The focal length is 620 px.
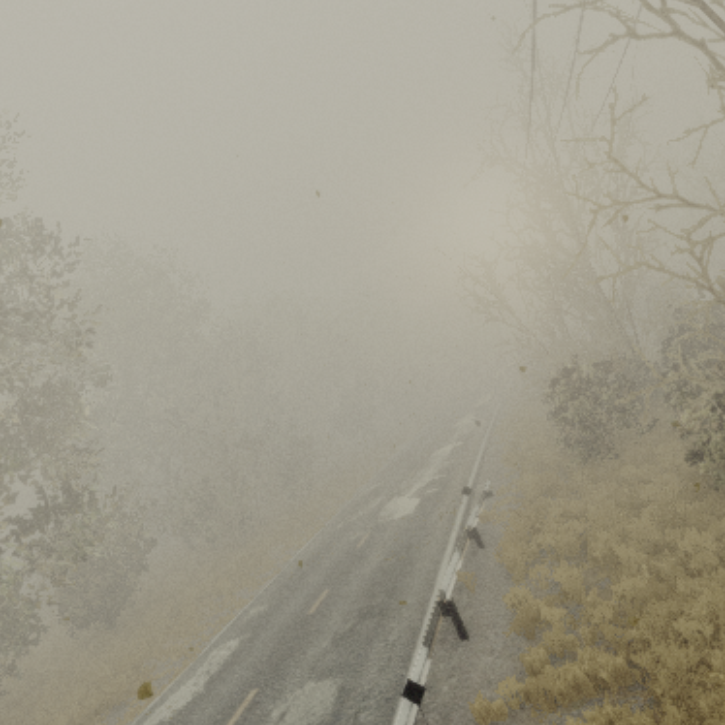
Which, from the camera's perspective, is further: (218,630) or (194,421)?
(194,421)

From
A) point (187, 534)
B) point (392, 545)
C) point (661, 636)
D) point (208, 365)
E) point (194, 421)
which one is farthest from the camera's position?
point (208, 365)

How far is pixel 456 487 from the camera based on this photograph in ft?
80.6

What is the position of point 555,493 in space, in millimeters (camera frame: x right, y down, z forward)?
(5520, 3716, 18528)

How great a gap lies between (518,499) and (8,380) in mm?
15149

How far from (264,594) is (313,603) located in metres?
4.32

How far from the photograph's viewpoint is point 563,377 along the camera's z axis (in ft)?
68.9

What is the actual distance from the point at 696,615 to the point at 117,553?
22871 millimetres

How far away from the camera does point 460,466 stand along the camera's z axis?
2860cm

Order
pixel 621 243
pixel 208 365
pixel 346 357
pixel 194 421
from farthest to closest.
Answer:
pixel 346 357 → pixel 208 365 → pixel 194 421 → pixel 621 243

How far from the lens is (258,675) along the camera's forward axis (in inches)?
544

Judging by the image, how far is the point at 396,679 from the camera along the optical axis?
1128 cm

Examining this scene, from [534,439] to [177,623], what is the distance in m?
15.5

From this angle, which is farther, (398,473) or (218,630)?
(398,473)

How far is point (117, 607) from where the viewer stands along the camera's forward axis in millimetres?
25126

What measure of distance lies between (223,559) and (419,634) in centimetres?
2032

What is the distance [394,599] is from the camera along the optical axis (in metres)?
15.1

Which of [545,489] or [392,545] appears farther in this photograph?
[392,545]

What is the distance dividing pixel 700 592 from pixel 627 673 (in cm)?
221

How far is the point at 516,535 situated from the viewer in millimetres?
15664

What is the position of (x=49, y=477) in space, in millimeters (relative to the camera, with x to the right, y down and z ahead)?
(-9612, 3498, 18966)

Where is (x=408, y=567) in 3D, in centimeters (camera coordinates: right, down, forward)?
(118, 540, 1714)
